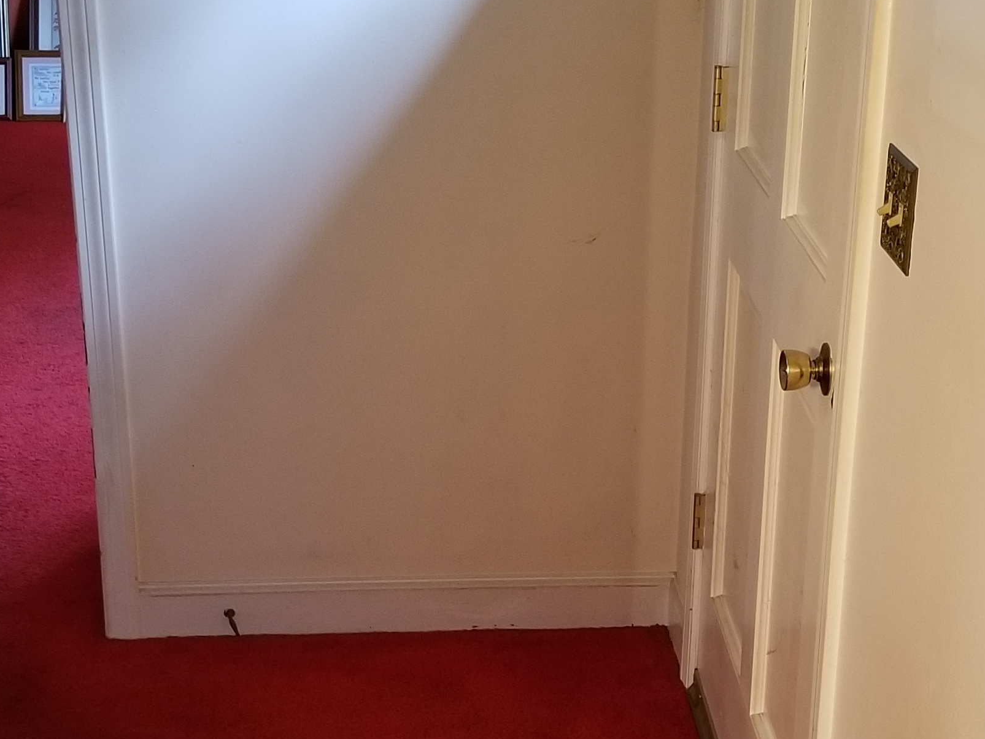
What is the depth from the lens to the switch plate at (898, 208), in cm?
193.1
